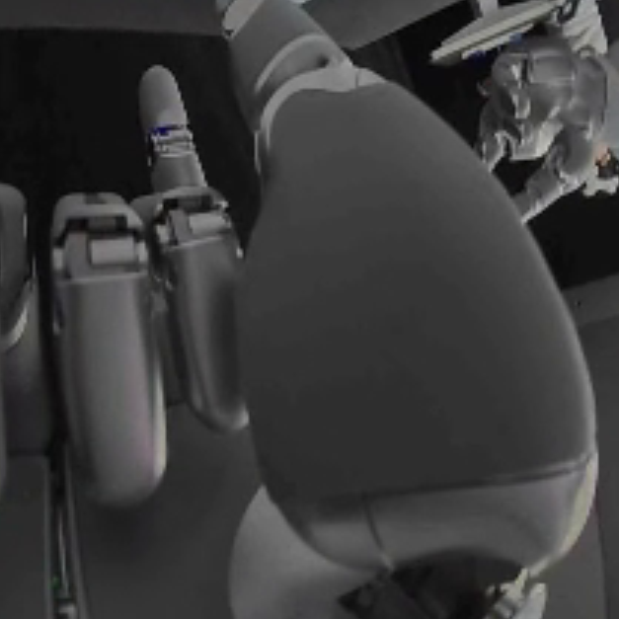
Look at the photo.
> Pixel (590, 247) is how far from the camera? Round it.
276 cm.
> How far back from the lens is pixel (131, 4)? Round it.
22 cm.
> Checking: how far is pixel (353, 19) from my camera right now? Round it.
49 cm.
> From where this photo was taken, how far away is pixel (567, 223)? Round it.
276 cm.
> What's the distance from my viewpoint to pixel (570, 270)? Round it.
290 cm.
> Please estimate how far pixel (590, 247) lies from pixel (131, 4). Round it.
346 cm.
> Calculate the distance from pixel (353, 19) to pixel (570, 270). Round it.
315 cm.
